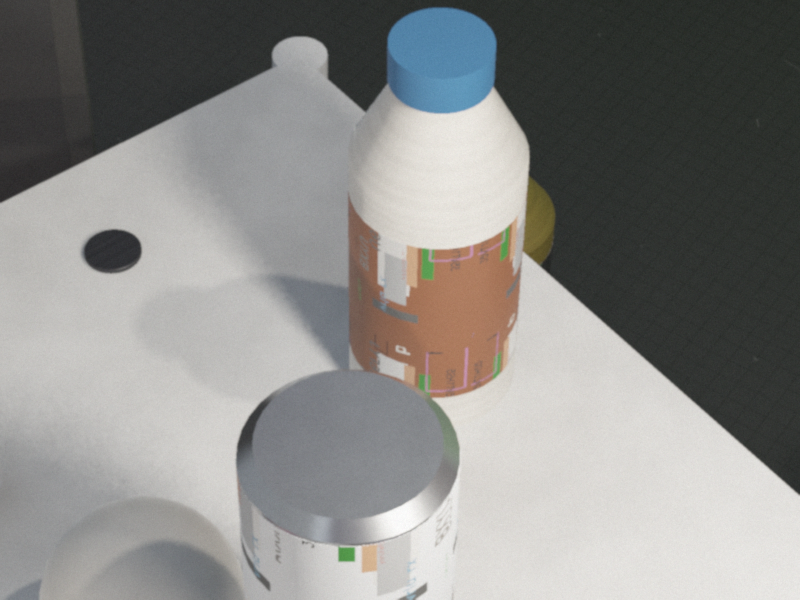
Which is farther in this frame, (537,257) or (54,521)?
(537,257)

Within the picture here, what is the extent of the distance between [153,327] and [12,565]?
0.333ft

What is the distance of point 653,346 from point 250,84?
1.354 feet

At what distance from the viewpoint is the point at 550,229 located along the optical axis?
1091 mm

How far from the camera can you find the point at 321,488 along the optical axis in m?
0.524

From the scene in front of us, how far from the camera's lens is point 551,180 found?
1257mm

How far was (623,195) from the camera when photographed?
1249 mm

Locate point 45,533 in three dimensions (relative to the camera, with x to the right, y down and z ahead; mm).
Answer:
(-106, 70, 681)

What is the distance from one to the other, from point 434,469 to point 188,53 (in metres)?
0.829

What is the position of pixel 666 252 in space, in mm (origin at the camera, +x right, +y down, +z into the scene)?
(143, -25, 1220)

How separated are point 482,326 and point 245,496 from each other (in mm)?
168

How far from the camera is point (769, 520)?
68.7cm

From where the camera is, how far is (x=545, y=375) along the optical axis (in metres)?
0.726

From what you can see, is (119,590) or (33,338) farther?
(33,338)

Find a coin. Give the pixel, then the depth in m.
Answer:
(113, 251), 0.758 m

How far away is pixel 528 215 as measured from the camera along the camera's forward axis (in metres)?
1.080

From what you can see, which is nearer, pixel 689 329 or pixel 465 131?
pixel 465 131

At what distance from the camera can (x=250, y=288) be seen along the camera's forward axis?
0.750 m
